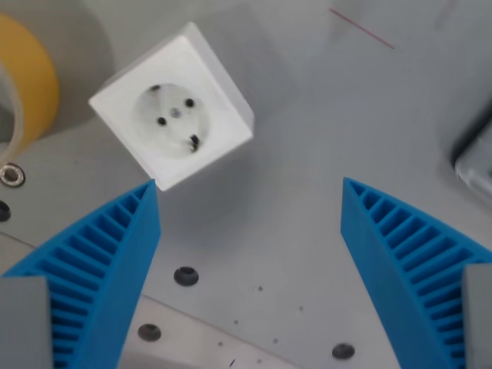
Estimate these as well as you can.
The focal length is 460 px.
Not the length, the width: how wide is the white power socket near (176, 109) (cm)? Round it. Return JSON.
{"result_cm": 7}
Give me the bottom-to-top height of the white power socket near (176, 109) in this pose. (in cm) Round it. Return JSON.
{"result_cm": 5}
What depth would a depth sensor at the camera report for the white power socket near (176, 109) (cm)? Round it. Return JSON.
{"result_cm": 25}
